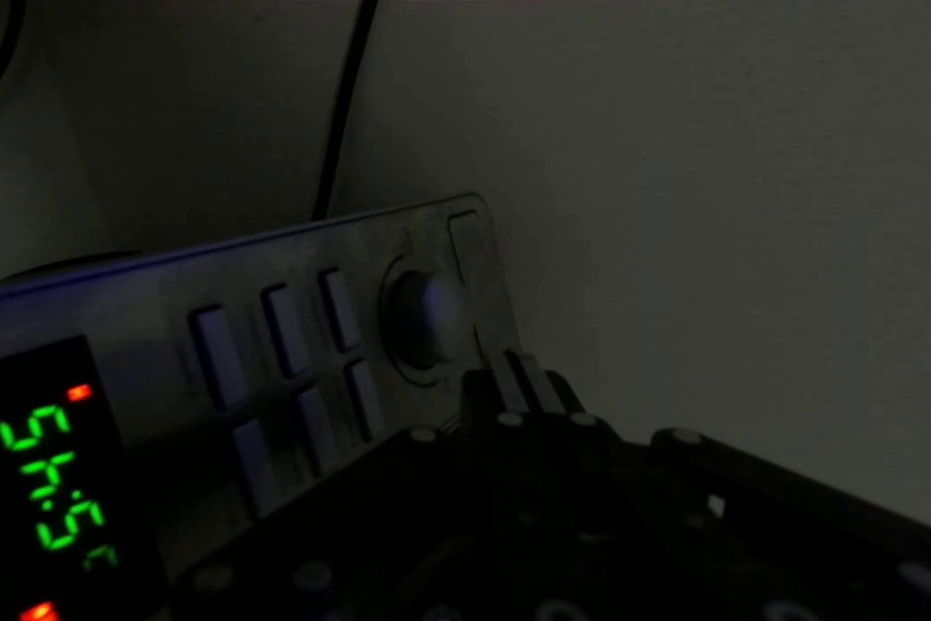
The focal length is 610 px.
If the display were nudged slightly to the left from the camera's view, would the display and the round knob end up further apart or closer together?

further apart

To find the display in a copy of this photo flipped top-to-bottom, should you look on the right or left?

left

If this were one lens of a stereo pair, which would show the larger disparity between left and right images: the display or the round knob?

the display

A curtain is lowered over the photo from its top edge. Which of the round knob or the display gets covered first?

the round knob

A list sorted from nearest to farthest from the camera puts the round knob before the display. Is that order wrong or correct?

wrong

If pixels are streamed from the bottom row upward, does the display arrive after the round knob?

no

